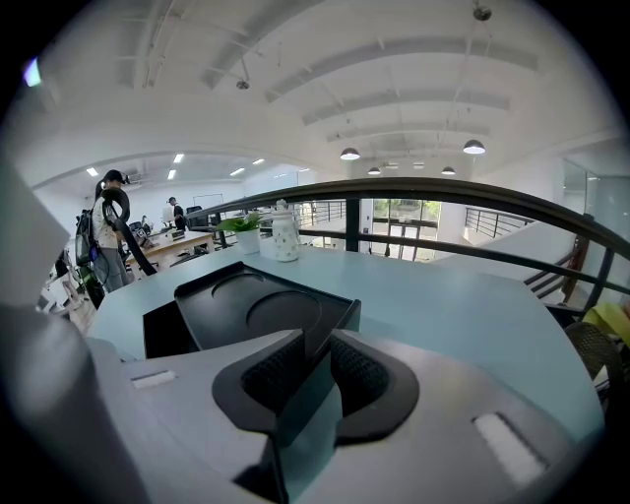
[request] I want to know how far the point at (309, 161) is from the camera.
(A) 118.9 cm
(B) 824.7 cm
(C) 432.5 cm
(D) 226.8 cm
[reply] (C) 432.5 cm
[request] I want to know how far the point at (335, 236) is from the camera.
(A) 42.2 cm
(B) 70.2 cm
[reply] (B) 70.2 cm
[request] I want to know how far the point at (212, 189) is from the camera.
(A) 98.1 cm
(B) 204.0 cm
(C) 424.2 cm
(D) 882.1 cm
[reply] (C) 424.2 cm
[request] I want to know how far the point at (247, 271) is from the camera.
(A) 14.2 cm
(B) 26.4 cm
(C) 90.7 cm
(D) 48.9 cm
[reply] (B) 26.4 cm
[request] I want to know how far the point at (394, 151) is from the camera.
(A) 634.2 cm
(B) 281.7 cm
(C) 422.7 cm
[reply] (C) 422.7 cm
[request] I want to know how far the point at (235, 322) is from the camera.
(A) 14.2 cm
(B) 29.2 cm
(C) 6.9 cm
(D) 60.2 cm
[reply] (A) 14.2 cm
